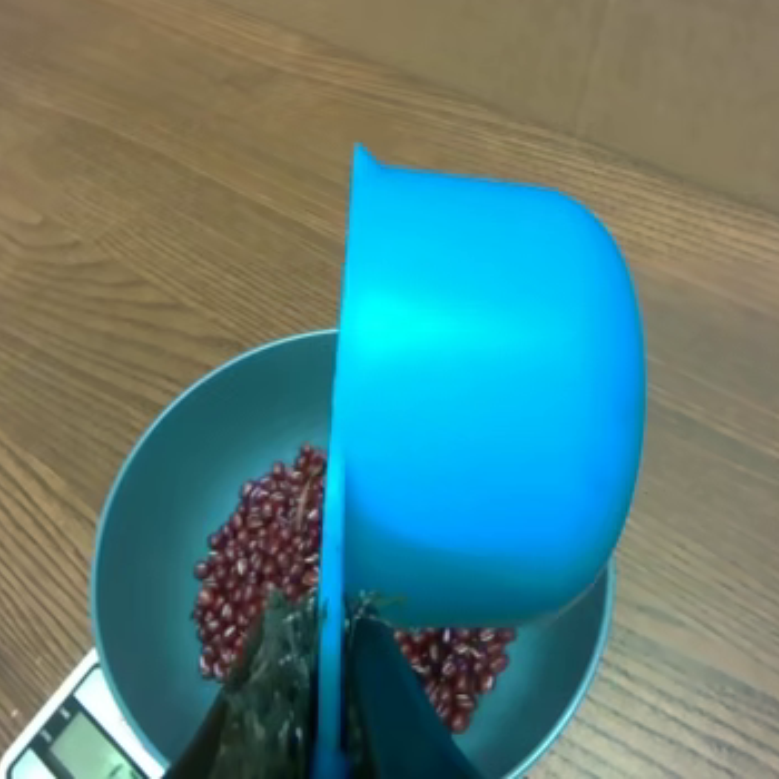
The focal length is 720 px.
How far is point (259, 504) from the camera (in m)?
0.297
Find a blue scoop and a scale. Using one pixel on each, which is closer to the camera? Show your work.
Blue scoop: pixel (490, 368), depth ≈ 9.4 cm
Scale: pixel (81, 744), depth ≈ 28.4 cm
Compare the depths: 9.4 < 28.4
Answer: blue scoop
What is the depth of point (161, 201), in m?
0.481
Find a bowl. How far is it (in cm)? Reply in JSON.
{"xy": [239, 423], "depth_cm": 29.2}
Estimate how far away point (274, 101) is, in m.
0.531
